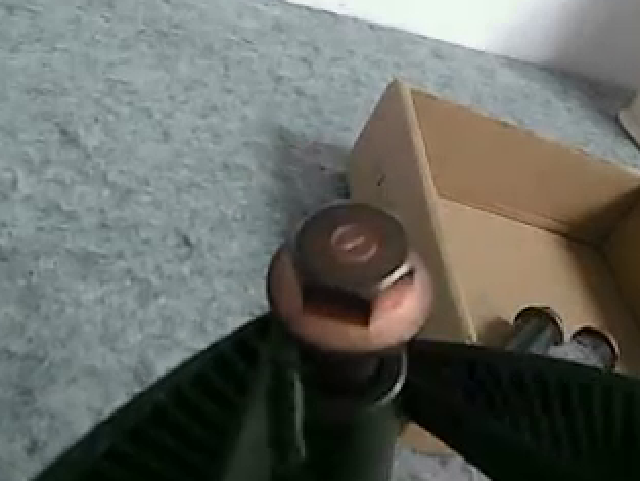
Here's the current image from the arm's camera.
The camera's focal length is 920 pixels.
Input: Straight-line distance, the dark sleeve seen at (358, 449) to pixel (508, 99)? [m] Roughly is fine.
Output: 0.42 m.
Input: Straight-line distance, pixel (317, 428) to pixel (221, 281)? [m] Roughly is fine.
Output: 0.18 m.
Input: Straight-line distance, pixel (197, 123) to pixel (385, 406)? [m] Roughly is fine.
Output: 0.25 m.
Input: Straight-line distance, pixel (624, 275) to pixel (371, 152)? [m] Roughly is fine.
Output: 0.14 m.
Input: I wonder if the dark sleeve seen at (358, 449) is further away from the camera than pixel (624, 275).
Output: No.
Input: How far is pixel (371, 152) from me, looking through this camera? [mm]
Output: 352 mm.
